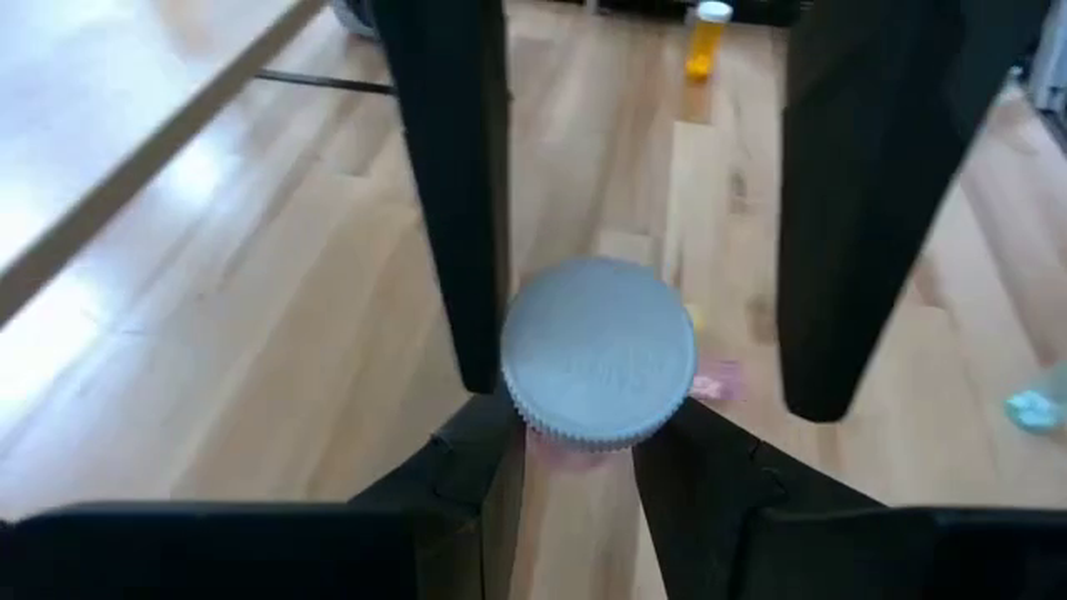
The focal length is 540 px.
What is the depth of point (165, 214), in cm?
37.6
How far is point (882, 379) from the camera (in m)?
0.305
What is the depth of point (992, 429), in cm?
28.6
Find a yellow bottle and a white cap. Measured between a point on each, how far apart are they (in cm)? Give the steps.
Yellow bottle: at (697, 65), depth ≈ 49.3 cm
White cap: at (597, 347), depth ≈ 7.2 cm
Difference in the image plane ≈ 26.4 cm
Depth difference = 49.3 - 7.2 = 42.1 cm
Straight-line distance = sqrt(difference in the image plane^2 + depth difference^2) = sqrt(26.4^2 + 42.1^2) = 49.7 cm
